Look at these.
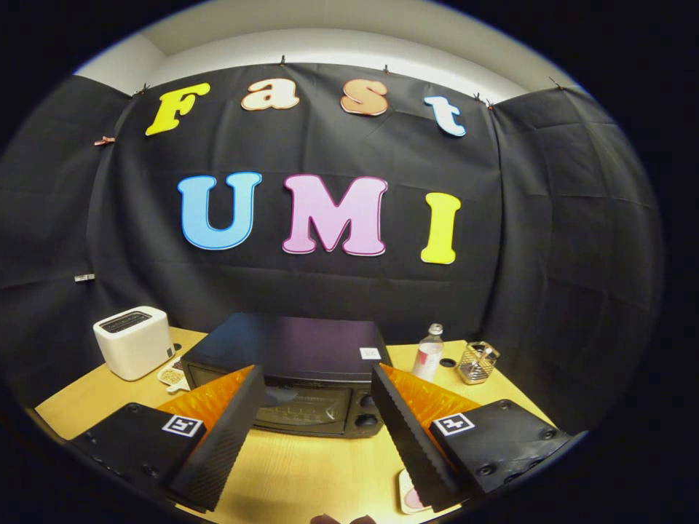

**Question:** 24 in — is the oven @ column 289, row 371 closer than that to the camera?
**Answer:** yep

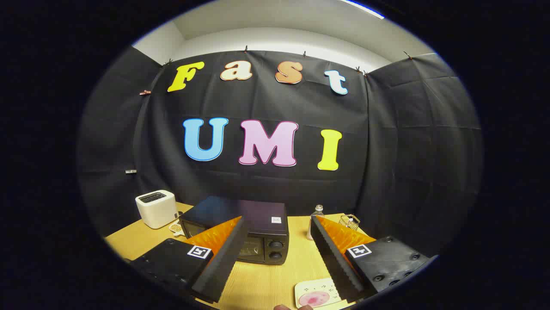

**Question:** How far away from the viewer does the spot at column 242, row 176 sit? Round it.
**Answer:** 33 in

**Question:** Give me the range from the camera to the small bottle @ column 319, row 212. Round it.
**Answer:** 20 in

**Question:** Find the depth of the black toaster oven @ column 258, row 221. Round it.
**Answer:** 14 in

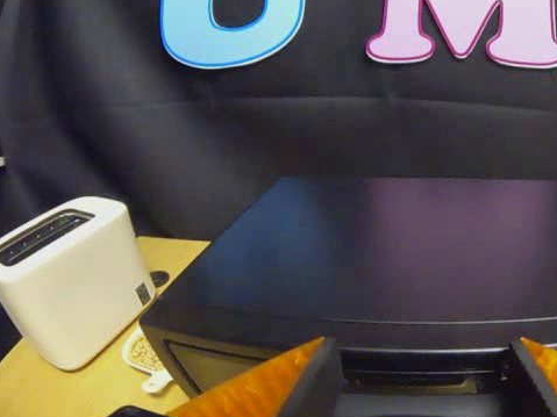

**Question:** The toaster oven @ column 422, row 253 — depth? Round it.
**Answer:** 8 in

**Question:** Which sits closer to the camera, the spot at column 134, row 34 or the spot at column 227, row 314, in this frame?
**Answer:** the spot at column 227, row 314

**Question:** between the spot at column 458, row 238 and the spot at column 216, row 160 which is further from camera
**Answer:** the spot at column 216, row 160

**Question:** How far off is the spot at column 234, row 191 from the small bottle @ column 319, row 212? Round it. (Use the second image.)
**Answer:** 21 in

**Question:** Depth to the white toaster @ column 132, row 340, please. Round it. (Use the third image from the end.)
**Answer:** 13 in

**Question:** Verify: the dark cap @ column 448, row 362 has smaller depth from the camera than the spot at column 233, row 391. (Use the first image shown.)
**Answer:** nope

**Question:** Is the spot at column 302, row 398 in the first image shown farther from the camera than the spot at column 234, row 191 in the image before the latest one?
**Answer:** nope

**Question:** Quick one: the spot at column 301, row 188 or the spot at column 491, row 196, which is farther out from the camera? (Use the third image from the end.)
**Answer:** the spot at column 491, row 196

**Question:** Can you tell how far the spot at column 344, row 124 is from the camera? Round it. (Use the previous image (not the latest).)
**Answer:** 36 in

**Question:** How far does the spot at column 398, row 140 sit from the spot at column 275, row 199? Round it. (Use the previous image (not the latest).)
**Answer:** 39 in

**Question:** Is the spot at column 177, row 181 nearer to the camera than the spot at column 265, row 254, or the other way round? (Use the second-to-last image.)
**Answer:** the spot at column 265, row 254

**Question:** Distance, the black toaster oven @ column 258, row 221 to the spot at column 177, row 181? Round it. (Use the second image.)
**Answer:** 30 in

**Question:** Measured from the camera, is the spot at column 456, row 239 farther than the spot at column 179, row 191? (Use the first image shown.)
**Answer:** yep

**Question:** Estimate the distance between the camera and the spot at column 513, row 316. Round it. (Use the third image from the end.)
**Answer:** 34 in

